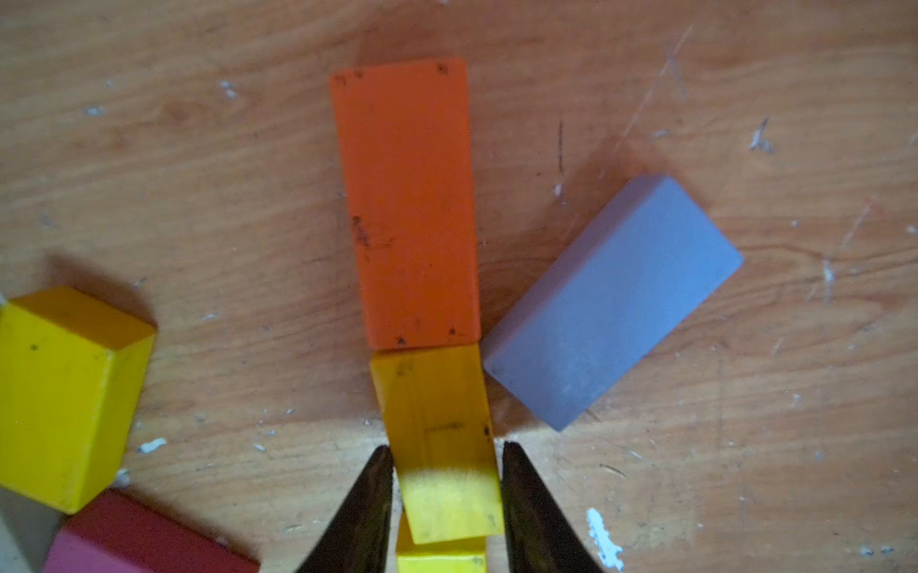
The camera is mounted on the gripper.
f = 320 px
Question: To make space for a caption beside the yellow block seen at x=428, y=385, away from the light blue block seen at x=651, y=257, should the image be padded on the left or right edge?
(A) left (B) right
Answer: A

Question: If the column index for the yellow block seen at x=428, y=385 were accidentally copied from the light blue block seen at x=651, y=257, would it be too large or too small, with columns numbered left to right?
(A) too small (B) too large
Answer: B

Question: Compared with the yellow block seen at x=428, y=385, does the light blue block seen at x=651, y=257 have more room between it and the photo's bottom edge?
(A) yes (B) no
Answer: A

